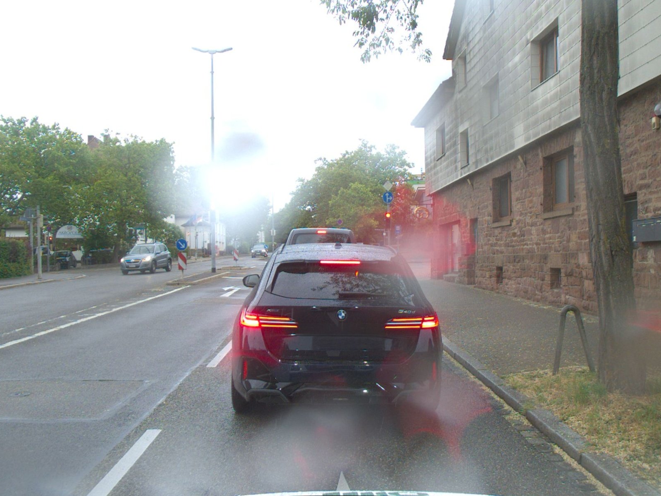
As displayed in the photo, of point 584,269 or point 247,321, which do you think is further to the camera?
point 584,269

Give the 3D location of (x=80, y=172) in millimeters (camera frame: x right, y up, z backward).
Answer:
(-20770, 5980, -55768)

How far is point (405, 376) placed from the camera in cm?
526

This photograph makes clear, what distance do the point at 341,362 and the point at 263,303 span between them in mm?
764

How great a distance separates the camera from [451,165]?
2291 cm

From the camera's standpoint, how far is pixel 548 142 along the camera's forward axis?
14.8m

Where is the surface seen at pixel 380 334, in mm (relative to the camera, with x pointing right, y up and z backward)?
(399, -656, -5310)

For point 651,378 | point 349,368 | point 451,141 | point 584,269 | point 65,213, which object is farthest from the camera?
point 65,213

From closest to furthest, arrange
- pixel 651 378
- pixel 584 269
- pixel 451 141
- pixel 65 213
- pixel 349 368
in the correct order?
pixel 349 368, pixel 651 378, pixel 584 269, pixel 451 141, pixel 65 213

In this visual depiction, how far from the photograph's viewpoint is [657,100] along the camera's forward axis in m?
10.4

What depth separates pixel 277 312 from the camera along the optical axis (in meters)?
5.31

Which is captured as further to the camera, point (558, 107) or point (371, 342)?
point (558, 107)

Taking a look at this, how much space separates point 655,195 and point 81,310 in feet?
39.0

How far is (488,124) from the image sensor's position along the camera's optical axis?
18.7m

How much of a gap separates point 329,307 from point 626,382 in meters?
2.60

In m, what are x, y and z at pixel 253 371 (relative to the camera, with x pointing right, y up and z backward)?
(-0.62, -0.94, -5.32)

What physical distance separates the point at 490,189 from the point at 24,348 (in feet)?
44.4

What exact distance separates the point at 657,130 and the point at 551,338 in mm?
3591

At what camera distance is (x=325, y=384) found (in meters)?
5.24

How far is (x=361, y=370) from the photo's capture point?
5.22m

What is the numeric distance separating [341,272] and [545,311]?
8916 millimetres

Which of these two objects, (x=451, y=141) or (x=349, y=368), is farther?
(x=451, y=141)

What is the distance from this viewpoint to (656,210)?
34.3 feet
